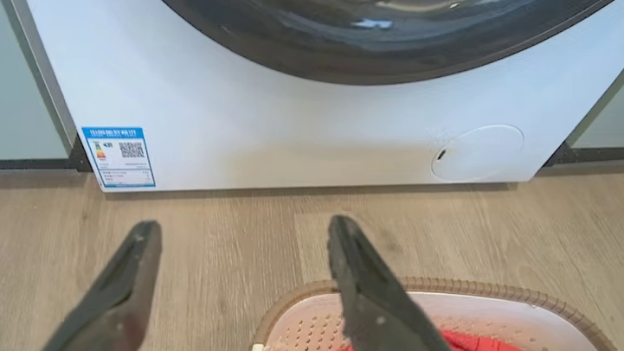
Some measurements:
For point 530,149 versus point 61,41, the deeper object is point 530,149.
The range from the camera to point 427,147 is 552 mm.
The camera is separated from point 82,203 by 552 mm.
